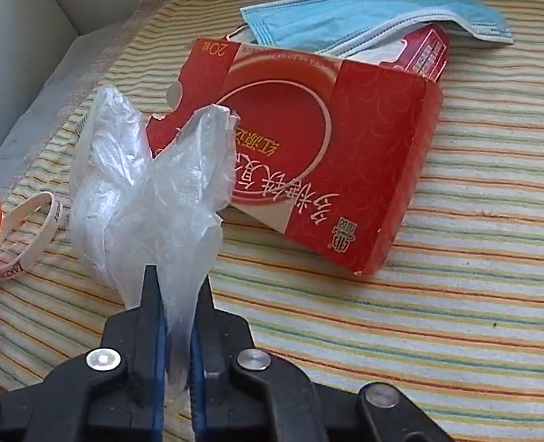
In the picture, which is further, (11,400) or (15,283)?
(15,283)

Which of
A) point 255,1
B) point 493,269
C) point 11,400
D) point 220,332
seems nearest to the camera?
point 11,400

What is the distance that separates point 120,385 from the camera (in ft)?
0.241

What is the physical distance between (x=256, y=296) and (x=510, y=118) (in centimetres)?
15.2

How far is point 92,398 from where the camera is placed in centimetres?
6.7

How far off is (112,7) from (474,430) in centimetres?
55.7

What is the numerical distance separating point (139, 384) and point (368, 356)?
0.310 feet

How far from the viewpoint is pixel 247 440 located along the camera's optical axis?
0.231ft

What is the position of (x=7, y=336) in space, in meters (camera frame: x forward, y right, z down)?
(0.199, -0.145, 0.071)

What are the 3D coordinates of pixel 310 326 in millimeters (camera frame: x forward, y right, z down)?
(158, 16, 40)

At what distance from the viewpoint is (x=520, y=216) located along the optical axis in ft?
0.513

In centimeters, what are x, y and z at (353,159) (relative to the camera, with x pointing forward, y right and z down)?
(15.1, 3.0, -2.2)

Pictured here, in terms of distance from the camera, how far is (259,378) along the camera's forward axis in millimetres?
76

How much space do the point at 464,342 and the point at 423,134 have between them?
0.075 metres

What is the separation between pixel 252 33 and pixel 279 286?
0.154 metres

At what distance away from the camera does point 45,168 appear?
28.2 centimetres

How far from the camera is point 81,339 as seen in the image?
18.0cm

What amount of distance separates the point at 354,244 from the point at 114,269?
0.085m

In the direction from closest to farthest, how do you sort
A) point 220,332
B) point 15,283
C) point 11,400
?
point 11,400 < point 220,332 < point 15,283

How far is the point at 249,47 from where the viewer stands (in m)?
0.184

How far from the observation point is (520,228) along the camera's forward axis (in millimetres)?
153

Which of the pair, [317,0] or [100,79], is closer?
[317,0]

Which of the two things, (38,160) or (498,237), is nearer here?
(498,237)
